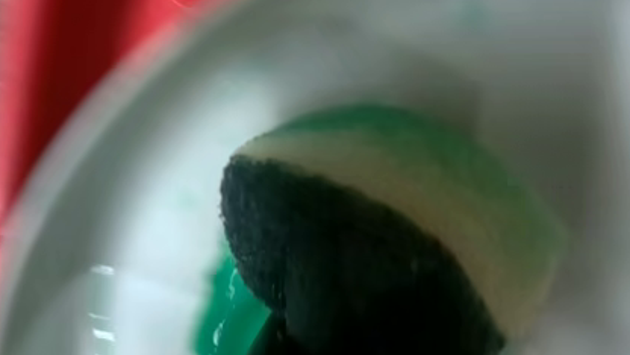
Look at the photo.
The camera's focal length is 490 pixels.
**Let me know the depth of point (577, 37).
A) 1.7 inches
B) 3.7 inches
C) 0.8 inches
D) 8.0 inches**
B

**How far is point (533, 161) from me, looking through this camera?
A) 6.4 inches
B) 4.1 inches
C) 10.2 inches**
B

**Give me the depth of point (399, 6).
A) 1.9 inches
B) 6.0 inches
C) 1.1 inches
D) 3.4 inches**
D

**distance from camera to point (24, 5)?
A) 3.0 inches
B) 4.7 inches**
A

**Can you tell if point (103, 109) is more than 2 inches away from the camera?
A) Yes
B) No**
A

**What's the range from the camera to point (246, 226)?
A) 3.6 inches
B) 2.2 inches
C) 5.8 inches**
A

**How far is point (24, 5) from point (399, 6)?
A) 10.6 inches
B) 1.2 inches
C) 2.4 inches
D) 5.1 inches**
C

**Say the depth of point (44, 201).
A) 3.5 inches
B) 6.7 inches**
A

